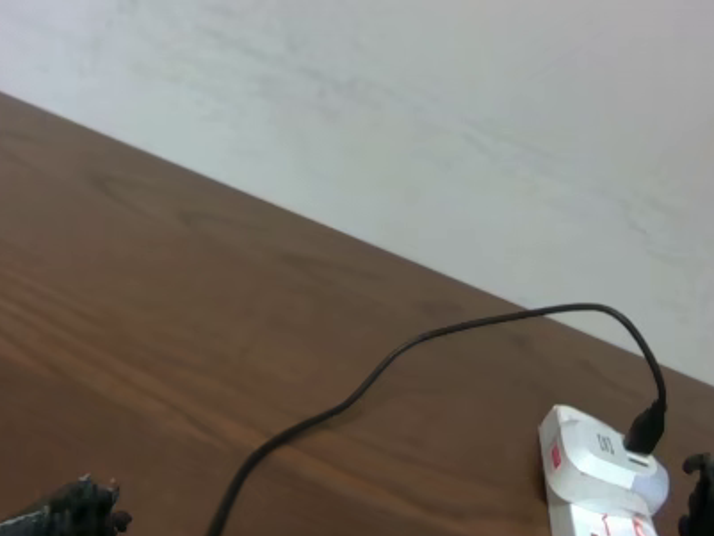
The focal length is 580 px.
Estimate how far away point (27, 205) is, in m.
0.46
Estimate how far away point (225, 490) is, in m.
0.29
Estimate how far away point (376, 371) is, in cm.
42.3
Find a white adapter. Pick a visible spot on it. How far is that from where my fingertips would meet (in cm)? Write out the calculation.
Where the fingertips would meet: pixel (383, 529), depth: about 9.5 cm
White adapter: pixel (606, 481), depth: about 34.0 cm
Forward = object depth - fingertip depth = 34.0 - 9.5 = 24.5 cm
Right of the fingertips: about 13.1 cm
Down from the fingertips: about 6.2 cm
Total distance = sqrt(forward^2 + right^2 + down^2) = sqrt(24.5^2 + 13.1^2 + 6.2^2) = 28.5 cm
